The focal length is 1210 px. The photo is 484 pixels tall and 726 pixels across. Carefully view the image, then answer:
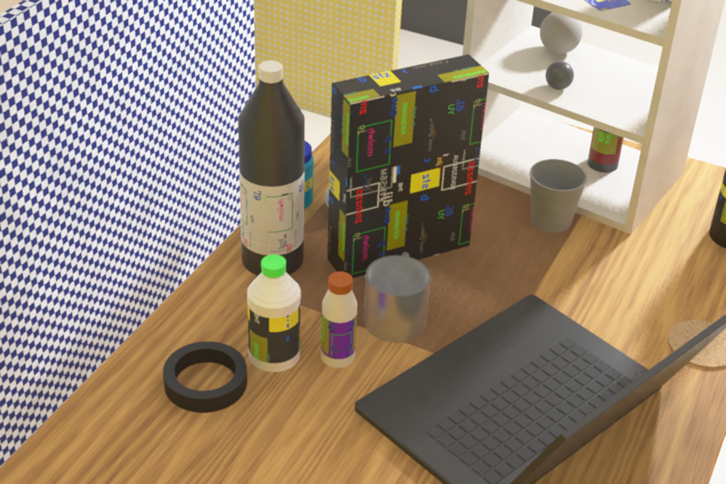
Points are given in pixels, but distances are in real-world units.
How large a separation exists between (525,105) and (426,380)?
2.039m

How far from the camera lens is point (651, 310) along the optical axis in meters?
1.665

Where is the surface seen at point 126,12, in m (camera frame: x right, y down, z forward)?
(-0.364, -0.353, 1.857)

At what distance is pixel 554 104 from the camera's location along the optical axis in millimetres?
1769

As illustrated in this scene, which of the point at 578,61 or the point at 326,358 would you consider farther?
the point at 578,61

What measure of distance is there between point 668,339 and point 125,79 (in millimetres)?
924

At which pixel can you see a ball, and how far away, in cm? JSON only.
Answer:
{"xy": [560, 33], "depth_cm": 184.9}

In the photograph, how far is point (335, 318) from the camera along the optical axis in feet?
4.919

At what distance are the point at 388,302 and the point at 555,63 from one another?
19.09 inches

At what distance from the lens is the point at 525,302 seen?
164.8 centimetres

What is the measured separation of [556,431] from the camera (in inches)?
57.31

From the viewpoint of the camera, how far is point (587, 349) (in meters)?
1.577

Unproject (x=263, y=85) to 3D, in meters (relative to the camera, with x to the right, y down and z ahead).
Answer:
(-0.127, -0.199, 1.538)

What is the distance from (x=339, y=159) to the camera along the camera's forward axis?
5.218 feet

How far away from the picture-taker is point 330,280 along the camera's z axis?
1.486 m

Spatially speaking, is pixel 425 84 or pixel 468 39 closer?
pixel 425 84

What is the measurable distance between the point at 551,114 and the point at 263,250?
1908mm

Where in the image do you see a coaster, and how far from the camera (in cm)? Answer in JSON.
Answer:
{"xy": [709, 353], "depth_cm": 159.2}
